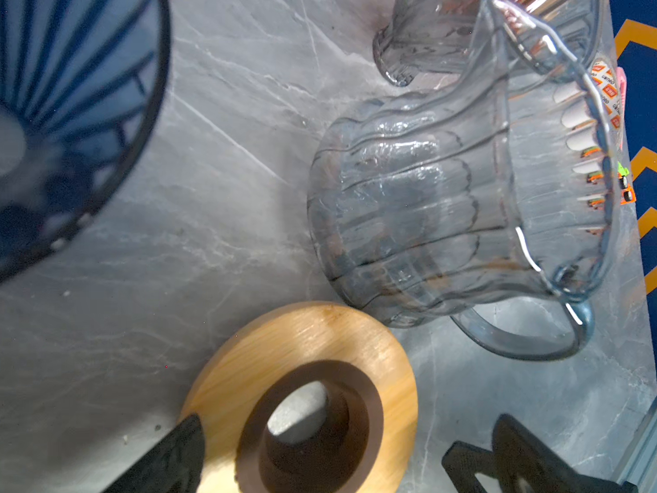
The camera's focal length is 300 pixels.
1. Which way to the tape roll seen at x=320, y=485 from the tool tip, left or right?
My answer: left.
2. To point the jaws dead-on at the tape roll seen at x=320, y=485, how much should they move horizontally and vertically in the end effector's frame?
Go 0.4 in left and 1.8 in down.
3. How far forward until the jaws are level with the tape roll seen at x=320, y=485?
The tape roll seen at x=320, y=485 is 0.4 in ahead.
